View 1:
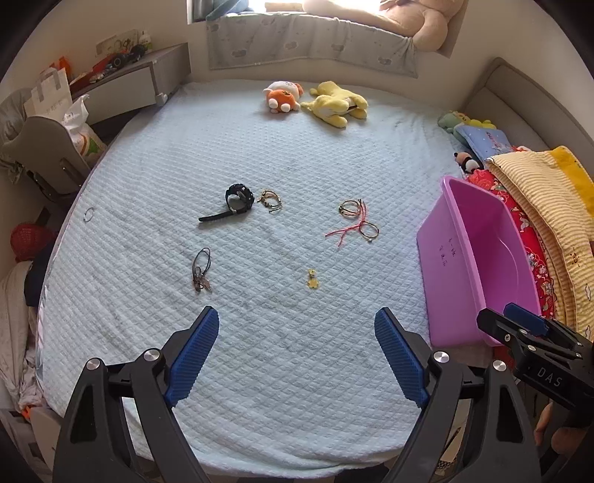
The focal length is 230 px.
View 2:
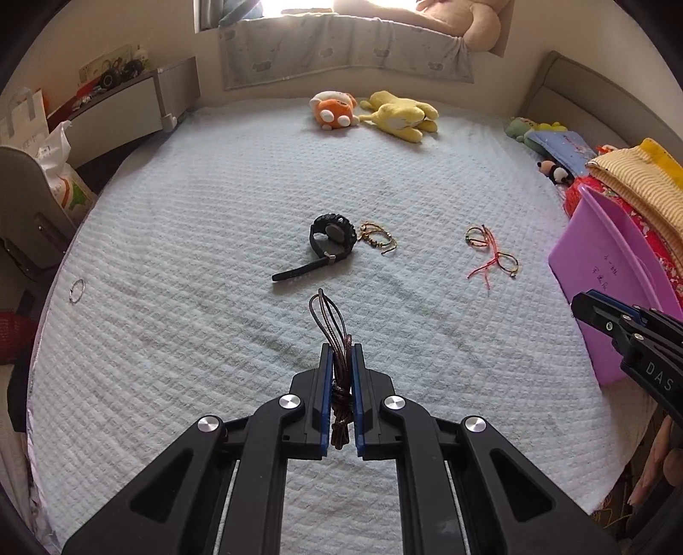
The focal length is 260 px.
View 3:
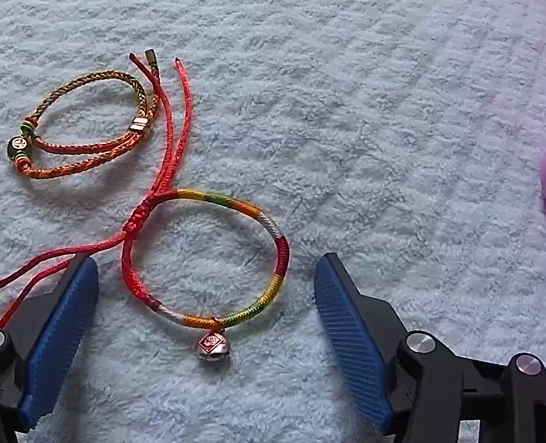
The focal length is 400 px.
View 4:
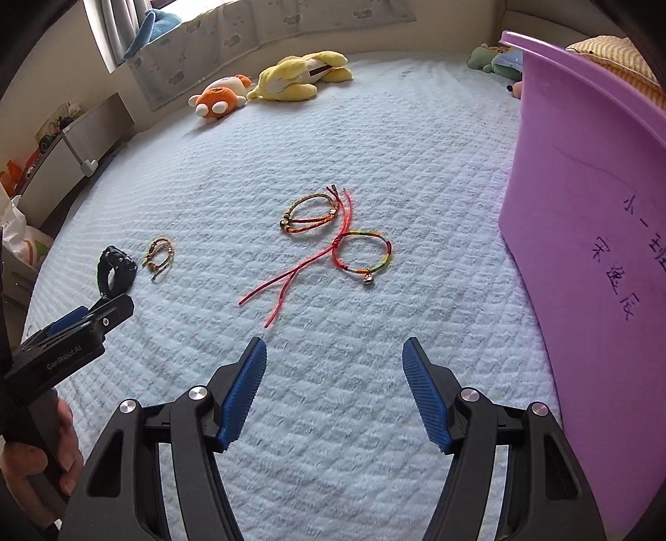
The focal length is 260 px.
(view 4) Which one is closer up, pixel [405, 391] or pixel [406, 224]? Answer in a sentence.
That's pixel [405, 391].

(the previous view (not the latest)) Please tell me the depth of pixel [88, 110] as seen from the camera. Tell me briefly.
Roughly 14.1 centimetres.

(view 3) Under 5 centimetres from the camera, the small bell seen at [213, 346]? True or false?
False.

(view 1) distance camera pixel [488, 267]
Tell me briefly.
Looks like 45.2 centimetres.

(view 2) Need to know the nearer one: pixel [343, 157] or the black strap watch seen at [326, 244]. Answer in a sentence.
The black strap watch seen at [326, 244] sits closer.

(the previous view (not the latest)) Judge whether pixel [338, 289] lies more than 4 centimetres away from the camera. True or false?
True.

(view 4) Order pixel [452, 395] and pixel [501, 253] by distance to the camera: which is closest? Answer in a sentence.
That's pixel [452, 395].

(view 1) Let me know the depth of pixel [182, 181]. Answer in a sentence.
It's 54.5 centimetres away.

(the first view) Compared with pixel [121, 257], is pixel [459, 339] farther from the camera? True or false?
False.

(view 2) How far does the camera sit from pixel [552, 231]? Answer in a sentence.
It's 49.7 centimetres away.

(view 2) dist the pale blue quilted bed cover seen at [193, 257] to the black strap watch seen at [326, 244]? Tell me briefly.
approx 21.1 centimetres

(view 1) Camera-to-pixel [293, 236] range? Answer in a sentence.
It's roughly 49.5 centimetres from the lens.

